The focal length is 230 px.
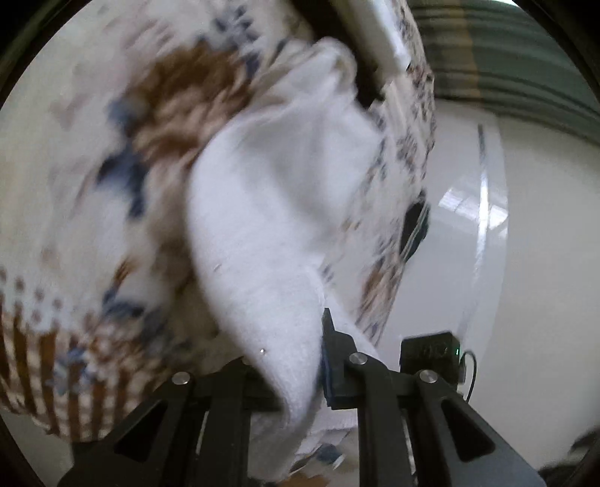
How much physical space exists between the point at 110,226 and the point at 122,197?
2.3 centimetres

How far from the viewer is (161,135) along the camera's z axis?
13.4cm

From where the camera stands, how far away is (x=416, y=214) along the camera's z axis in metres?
0.76

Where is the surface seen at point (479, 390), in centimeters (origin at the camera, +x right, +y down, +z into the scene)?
(72.2, 54.4, 61.0)

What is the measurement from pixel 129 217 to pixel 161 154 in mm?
53

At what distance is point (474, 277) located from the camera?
2.672 ft

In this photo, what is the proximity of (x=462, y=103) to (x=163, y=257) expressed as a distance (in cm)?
202.6

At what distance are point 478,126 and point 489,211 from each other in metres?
0.73

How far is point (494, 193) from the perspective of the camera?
3.093 ft

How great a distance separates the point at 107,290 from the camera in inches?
4.97

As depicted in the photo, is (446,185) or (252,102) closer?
(252,102)

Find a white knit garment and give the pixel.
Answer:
(270, 209)

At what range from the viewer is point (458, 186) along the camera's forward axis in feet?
3.36

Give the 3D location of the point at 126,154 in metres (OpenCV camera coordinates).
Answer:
(-0.125, -0.073, 0.117)

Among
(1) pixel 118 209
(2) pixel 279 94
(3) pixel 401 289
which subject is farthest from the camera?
(3) pixel 401 289

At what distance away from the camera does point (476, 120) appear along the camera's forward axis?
3.562 ft

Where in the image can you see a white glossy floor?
(544, 262)

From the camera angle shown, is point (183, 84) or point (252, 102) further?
point (252, 102)

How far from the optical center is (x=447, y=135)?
1.13 metres

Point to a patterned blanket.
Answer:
[112, 157]
